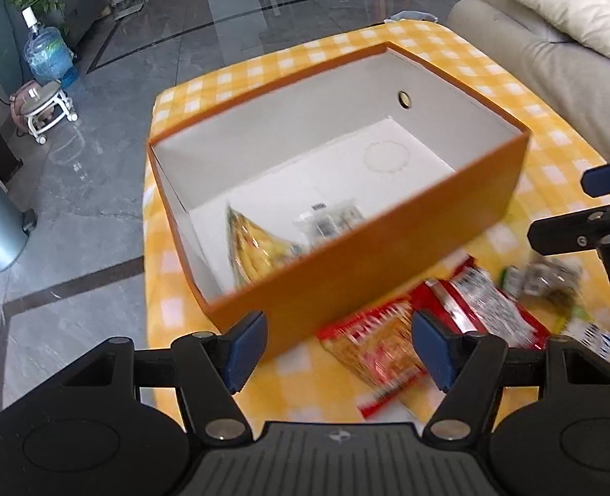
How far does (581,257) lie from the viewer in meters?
0.312

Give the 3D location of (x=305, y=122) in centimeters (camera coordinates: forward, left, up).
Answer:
(41.7, 0.0, 14.0)

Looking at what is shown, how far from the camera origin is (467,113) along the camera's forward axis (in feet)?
1.095

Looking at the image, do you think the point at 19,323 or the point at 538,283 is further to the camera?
the point at 19,323

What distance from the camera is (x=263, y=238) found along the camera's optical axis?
0.969ft

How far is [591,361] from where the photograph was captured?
72mm

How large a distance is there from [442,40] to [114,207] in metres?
0.994

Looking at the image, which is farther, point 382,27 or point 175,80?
point 175,80

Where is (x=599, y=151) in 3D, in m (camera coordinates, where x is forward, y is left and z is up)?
(0.502, -0.501, 0.160)

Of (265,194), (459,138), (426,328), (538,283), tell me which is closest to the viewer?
(426,328)

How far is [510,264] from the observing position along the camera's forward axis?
0.327 meters

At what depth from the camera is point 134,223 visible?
101.7cm

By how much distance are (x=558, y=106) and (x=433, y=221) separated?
0.531 metres

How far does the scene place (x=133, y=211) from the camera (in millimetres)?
1047

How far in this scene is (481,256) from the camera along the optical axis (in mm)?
339

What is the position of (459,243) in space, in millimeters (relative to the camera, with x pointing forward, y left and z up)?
(335, -141, 3)

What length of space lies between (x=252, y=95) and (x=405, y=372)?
0.954 ft

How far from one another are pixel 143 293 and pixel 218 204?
553mm

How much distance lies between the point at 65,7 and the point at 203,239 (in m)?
2.586

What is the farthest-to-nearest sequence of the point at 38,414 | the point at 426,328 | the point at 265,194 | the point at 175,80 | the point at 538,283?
the point at 175,80, the point at 265,194, the point at 538,283, the point at 426,328, the point at 38,414

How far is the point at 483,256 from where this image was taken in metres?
0.338

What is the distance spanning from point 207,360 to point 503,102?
54.2cm
